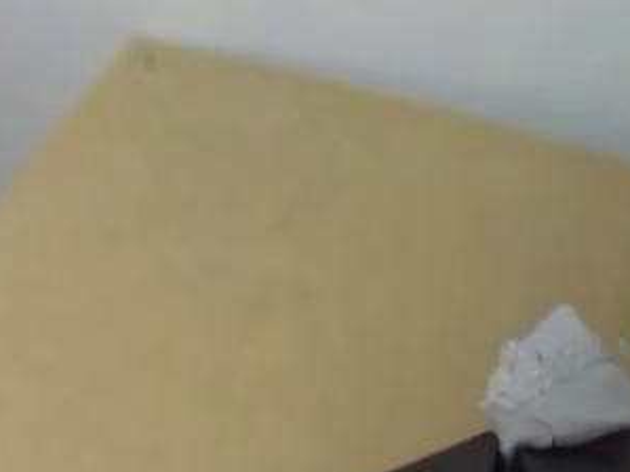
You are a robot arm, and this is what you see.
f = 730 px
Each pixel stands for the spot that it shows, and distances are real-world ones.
The distance of point [207, 304] from point [53, 289] is about 8.0 cm.
The distance from the camera to point [401, 430] comes out to 30.9 cm.
Between point [357, 91] and point [209, 319], the one that lies farther from the camera is point [357, 91].
The nearer to the camera, of point [207, 304] and point [321, 62], is point [207, 304].
The scene depth at point [53, 289] is 34.8 cm.
